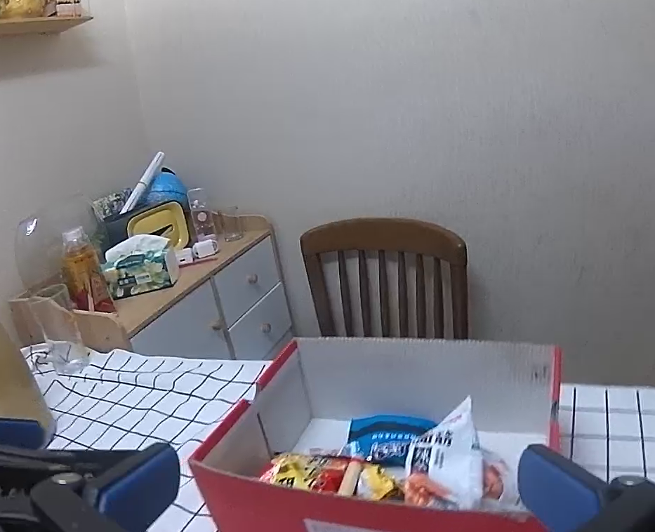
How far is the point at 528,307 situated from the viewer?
1.210 m

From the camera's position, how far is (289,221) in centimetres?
136.0

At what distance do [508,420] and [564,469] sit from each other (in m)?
0.429

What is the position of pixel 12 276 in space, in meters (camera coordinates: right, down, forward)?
(-0.676, 0.005, 0.976)

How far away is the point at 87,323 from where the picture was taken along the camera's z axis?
33.93 inches

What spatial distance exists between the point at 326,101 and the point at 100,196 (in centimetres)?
61.1

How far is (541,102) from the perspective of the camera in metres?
1.032

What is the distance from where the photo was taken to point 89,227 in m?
1.138

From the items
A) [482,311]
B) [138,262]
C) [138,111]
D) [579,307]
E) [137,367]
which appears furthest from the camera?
[138,111]

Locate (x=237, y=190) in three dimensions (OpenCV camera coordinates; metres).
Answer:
(-0.240, -0.204, 1.378)

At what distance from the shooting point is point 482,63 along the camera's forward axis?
1049 millimetres

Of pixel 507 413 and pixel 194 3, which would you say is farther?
pixel 194 3

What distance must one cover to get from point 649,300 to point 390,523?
1.066 m

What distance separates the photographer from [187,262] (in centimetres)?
118.8

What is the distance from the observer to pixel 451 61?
107.3 cm

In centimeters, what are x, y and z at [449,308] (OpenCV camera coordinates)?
(28.4, 9.7, 119.3)

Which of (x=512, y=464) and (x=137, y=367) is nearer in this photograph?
(x=512, y=464)

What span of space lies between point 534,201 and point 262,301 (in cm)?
70.1

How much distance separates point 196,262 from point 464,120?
0.685 m

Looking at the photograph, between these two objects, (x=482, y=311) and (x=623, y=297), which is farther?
(x=482, y=311)

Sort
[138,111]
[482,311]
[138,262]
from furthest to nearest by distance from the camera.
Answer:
[138,111], [482,311], [138,262]

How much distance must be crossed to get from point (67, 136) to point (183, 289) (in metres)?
0.514

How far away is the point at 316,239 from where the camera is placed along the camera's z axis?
1.307 meters
